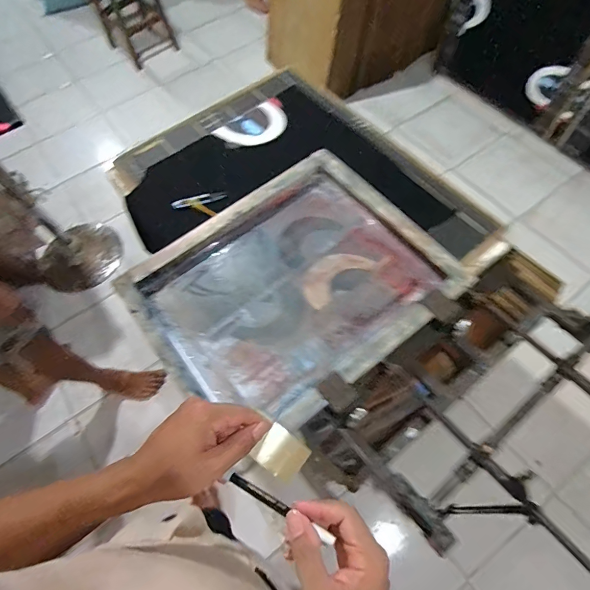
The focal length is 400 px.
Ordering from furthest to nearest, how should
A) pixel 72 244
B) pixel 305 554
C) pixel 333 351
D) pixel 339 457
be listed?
1. pixel 72 244
2. pixel 339 457
3. pixel 333 351
4. pixel 305 554

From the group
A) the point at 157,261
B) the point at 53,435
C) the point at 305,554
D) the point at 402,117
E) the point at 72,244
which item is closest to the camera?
the point at 305,554

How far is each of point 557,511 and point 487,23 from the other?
227.2 cm

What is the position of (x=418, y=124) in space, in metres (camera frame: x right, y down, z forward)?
(0.678, -0.932, 2.179)

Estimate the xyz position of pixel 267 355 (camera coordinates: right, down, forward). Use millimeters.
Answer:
(-52, 117, 764)

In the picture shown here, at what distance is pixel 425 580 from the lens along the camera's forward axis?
46.80 inches

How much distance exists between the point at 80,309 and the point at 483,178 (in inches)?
79.18

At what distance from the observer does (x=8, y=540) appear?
336 millimetres

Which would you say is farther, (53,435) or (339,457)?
(53,435)

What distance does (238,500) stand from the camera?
4.140 ft

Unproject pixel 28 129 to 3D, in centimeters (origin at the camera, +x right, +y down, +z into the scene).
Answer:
(-140.0, -87.1, 209.3)

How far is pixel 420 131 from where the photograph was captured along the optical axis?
215.0 centimetres

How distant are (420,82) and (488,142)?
1.848 feet

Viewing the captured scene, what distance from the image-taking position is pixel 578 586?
126.2 cm

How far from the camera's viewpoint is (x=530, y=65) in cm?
209.7

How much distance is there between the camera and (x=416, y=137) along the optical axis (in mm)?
2123

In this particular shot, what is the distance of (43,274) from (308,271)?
147.8 cm

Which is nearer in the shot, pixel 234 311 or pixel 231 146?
pixel 234 311

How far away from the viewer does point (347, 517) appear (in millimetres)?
335

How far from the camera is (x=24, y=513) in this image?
1.147 feet

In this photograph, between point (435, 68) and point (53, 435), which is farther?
point (435, 68)

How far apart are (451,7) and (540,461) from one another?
7.383ft

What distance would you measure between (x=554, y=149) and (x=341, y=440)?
6.221 ft
